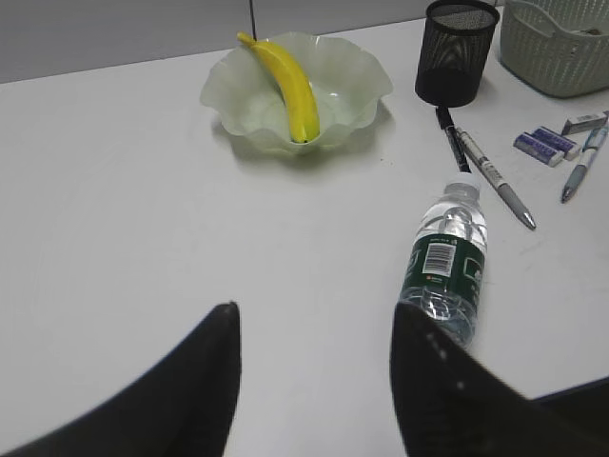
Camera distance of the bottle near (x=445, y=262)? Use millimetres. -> 358
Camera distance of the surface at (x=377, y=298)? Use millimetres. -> 400
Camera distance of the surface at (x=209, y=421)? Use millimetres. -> 91
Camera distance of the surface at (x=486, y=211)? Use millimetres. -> 464
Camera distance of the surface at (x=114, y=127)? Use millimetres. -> 574
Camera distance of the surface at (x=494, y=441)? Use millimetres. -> 64
